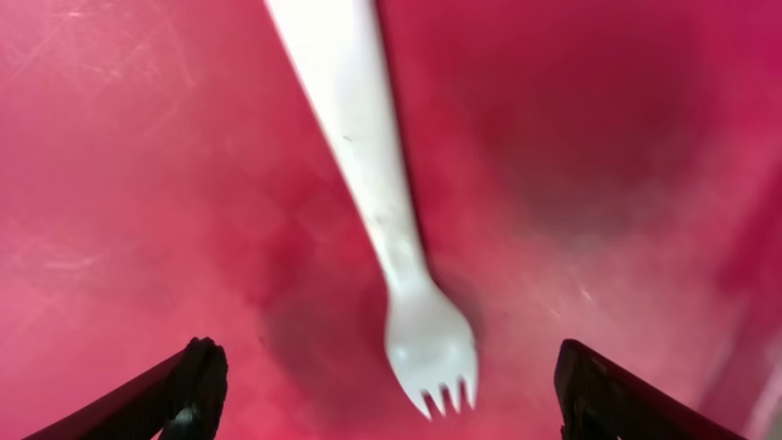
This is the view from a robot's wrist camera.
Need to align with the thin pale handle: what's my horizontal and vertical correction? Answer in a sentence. The alignment correction needed for the thin pale handle in the gripper's own frame is 1.3 centimeters left and 7.2 centimeters up.
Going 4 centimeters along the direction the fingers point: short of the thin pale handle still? no
